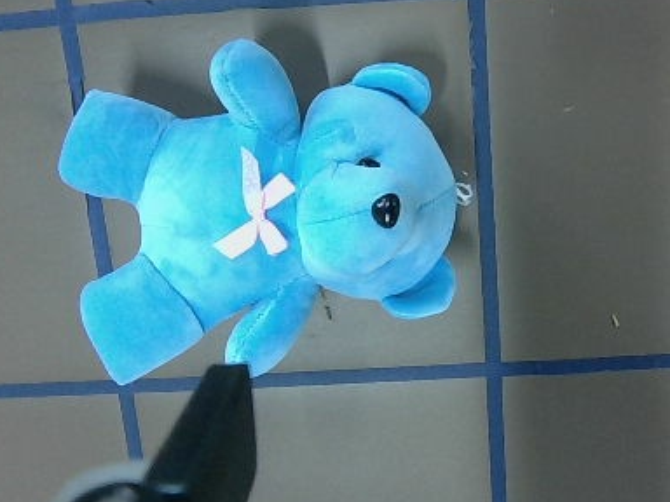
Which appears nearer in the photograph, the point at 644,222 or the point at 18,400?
the point at 644,222

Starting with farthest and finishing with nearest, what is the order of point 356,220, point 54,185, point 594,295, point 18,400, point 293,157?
point 18,400 > point 54,185 > point 594,295 > point 293,157 > point 356,220

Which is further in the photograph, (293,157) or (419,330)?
(419,330)

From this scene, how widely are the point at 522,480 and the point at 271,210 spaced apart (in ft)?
0.788

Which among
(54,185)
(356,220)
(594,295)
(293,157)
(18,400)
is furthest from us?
(18,400)

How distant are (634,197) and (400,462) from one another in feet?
0.726

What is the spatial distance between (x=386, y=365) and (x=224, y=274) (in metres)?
0.126

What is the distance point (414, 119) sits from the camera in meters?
0.433

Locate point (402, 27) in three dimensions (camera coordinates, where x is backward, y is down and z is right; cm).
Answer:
(-45.5, -12.9, 3.8)

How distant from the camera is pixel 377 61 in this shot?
46.1cm

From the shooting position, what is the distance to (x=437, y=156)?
43.2cm

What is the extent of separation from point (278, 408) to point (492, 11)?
27.8cm

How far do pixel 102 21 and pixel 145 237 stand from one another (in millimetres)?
134

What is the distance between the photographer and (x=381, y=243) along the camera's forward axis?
404mm

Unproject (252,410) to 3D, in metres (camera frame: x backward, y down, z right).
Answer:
(-0.148, 0.028, -0.014)

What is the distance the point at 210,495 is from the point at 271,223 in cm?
31.3

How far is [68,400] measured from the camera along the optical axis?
544 millimetres

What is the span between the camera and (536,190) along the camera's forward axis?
0.467m

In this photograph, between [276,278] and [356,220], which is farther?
[276,278]

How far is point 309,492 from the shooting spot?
536 mm

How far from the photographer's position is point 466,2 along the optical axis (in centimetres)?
44.7

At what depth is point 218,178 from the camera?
0.436m

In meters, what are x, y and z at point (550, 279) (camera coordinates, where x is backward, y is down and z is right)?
(-0.479, 0.018, 0.130)
